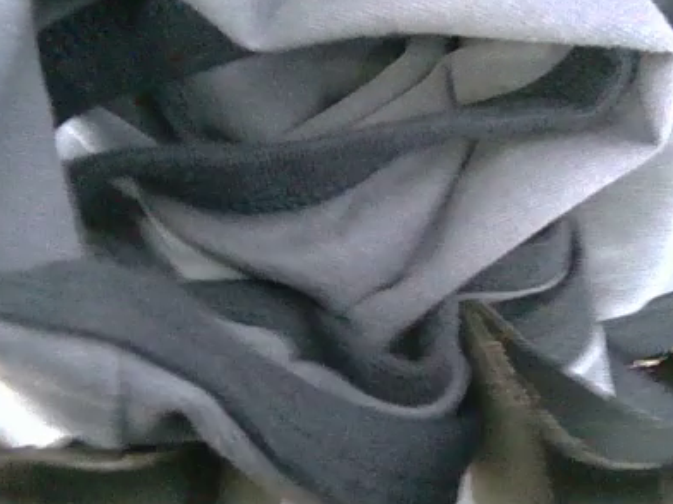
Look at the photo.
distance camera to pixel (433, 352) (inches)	4.6
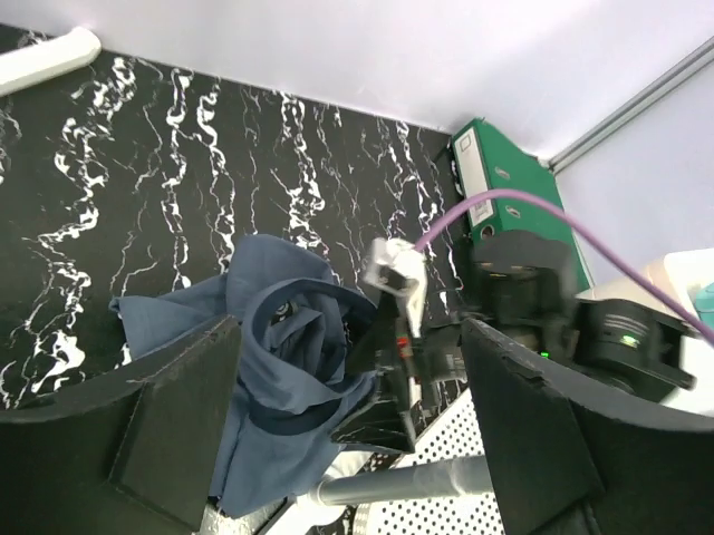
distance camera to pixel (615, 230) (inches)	36.7
